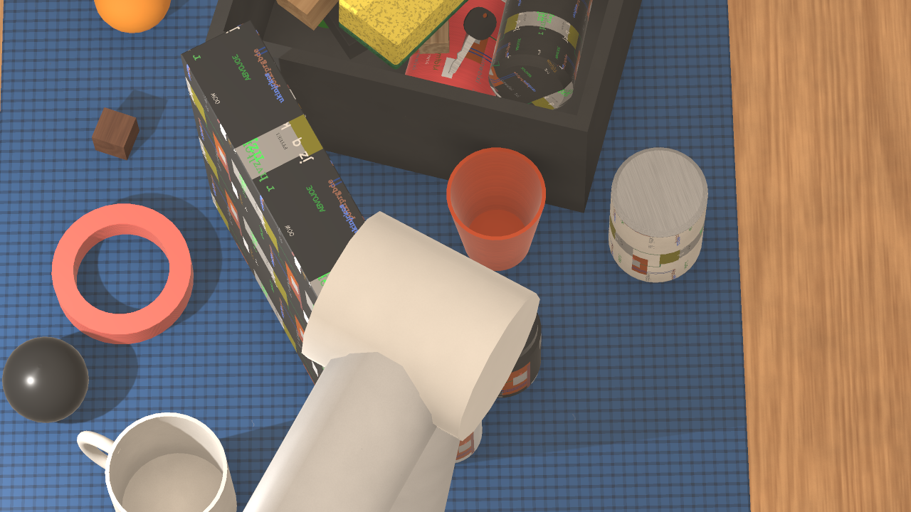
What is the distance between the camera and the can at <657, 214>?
2.79m.
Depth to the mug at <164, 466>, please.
2.84m.
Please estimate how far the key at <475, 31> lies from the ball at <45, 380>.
0.43m.
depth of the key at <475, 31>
2.87m.
